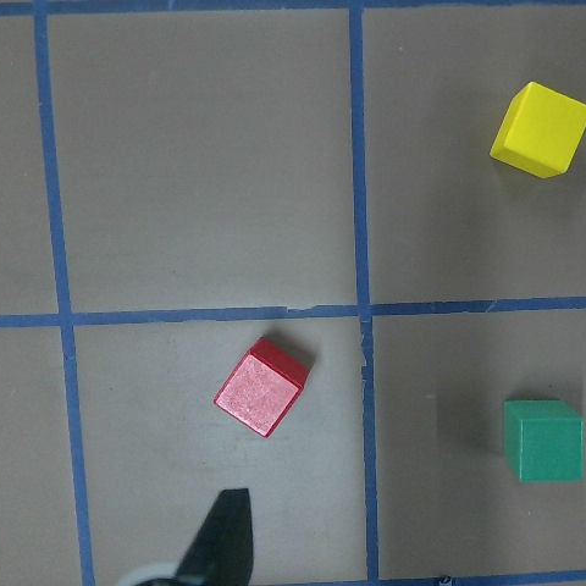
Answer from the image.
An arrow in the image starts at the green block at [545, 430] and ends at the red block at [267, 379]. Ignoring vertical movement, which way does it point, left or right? Left.
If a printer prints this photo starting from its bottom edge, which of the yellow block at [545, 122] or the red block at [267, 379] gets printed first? The red block.
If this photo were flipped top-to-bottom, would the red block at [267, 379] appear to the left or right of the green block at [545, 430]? Left.
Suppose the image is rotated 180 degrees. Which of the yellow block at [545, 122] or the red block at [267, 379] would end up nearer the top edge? The red block.
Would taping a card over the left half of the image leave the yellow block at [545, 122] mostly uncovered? Yes.
